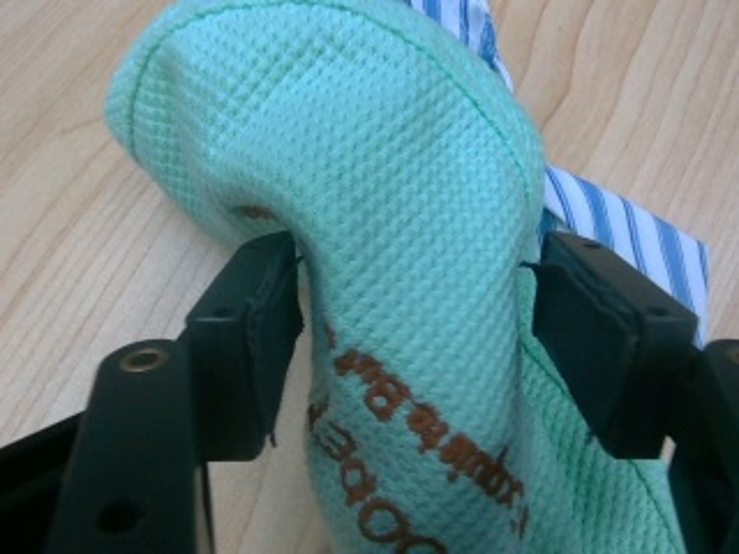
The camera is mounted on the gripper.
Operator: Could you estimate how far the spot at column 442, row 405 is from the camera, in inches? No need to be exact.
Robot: 3 inches
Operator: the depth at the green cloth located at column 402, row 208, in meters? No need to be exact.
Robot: 0.08 meters
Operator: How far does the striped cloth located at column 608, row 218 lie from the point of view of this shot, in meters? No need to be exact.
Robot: 0.12 meters
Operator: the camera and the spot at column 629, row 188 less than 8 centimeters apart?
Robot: No
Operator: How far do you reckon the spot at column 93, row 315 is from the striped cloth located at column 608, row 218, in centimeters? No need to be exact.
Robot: 14 centimeters
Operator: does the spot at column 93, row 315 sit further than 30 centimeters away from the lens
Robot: No
